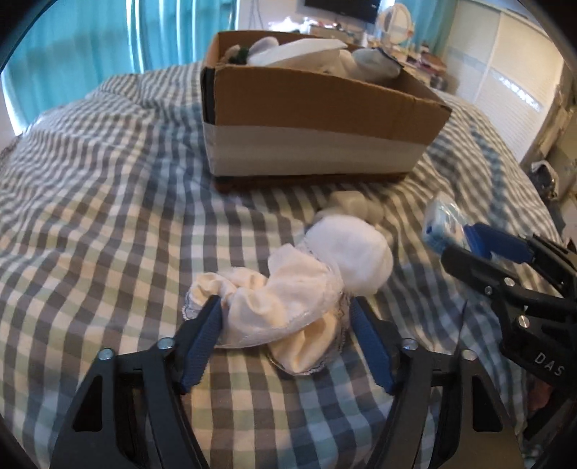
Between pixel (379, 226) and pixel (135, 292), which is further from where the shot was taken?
pixel (379, 226)
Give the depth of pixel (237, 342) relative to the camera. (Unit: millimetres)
97
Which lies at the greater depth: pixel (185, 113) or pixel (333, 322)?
pixel (185, 113)
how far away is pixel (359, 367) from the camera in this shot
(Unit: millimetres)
100
